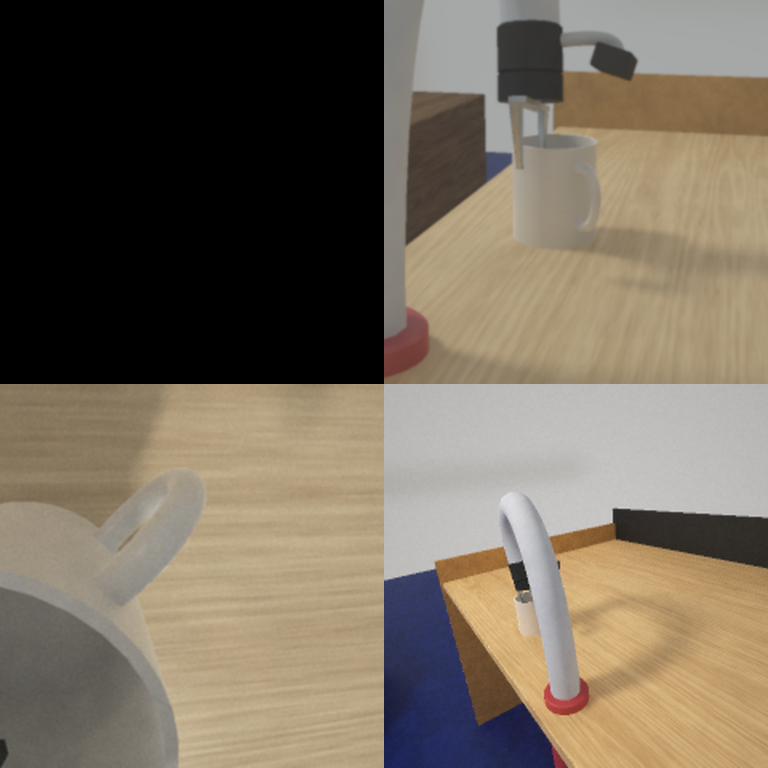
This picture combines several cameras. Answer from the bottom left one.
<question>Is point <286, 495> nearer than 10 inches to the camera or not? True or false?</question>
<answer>True.</answer>
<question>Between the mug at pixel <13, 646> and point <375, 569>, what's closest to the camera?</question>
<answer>Looks like the mug at pixel <13, 646>.</answer>
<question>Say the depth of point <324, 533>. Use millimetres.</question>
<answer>Its depth is about 195 millimetres.</answer>
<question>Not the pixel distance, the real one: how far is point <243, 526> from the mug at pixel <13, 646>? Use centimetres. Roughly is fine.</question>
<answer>Best guess: 11 centimetres.</answer>
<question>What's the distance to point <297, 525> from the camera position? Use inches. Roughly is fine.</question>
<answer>8 inches from the camera.</answer>
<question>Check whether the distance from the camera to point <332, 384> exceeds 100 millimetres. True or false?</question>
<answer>True.</answer>
